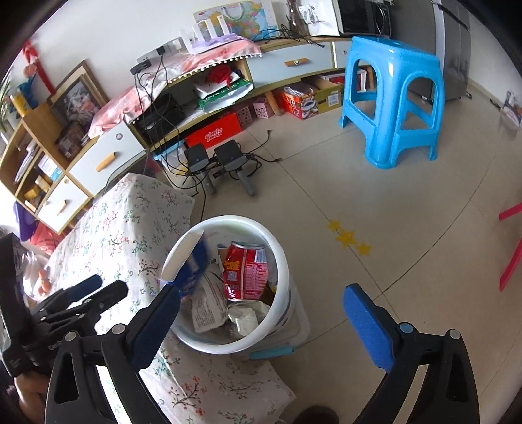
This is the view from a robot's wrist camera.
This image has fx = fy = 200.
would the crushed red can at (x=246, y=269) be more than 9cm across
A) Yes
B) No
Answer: B)
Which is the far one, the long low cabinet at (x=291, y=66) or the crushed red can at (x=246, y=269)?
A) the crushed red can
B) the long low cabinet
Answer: B)
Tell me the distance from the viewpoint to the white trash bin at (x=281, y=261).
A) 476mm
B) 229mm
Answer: B)
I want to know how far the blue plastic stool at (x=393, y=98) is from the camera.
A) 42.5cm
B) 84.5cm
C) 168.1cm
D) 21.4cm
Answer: A)
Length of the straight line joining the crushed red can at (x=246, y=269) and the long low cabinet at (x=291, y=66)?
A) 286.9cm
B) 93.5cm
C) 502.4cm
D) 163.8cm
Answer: B)
